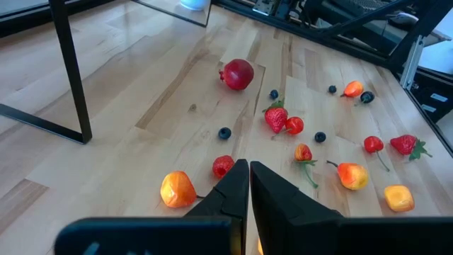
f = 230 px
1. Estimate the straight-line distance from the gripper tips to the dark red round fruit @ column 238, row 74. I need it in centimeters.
Around 27 cm
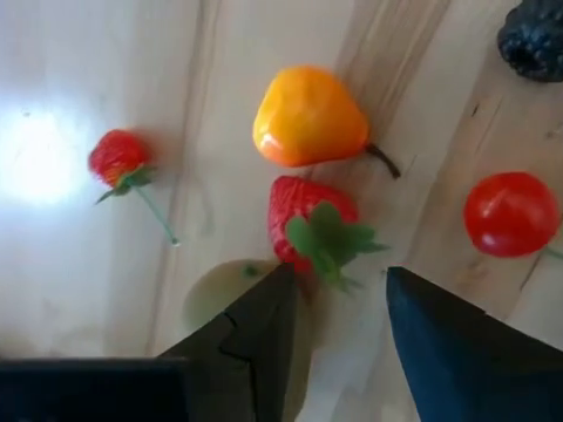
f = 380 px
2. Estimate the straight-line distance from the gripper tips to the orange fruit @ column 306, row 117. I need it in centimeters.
Around 5 cm
